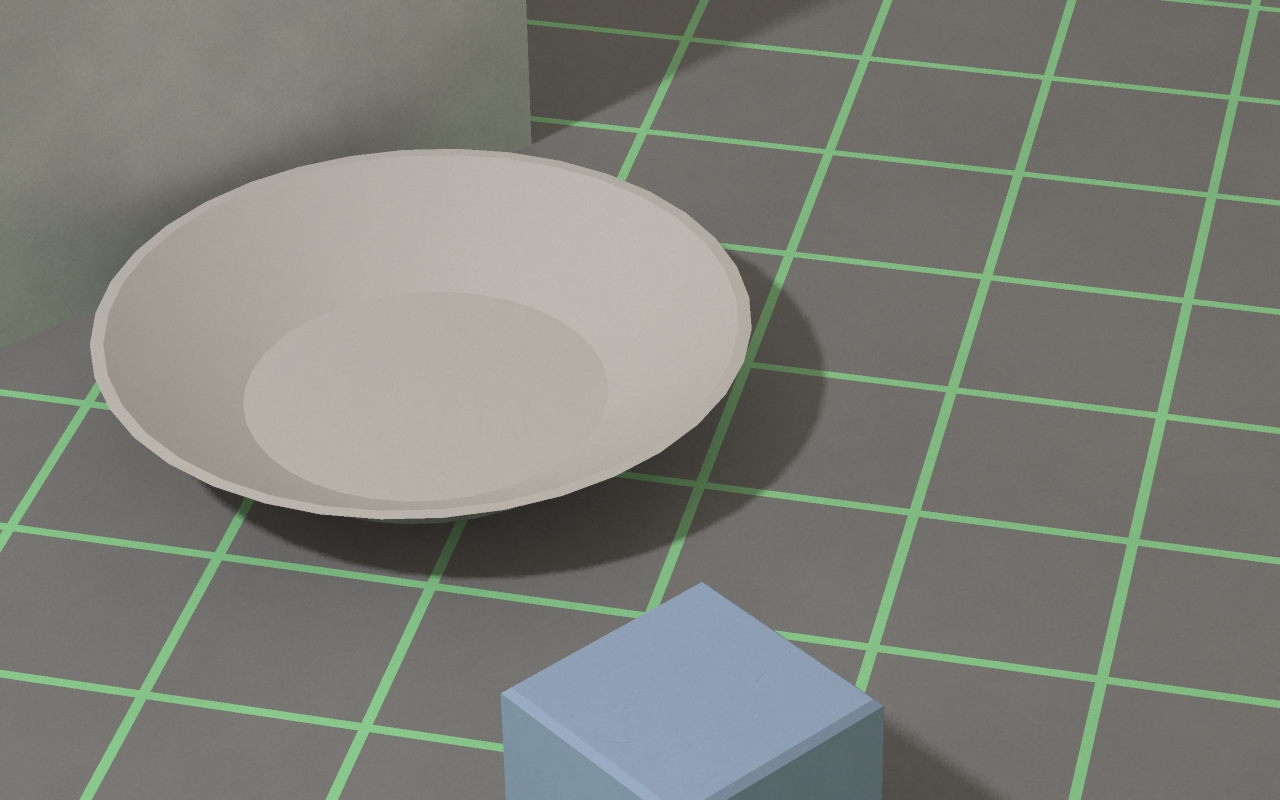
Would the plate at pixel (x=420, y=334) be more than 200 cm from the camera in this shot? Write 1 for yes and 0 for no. 0
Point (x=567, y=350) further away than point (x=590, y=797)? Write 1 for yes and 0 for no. 1
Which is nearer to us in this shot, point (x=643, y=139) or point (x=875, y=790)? point (x=875, y=790)
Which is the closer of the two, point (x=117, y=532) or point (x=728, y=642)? point (x=728, y=642)
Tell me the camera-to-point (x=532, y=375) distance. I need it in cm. 88.2 cm
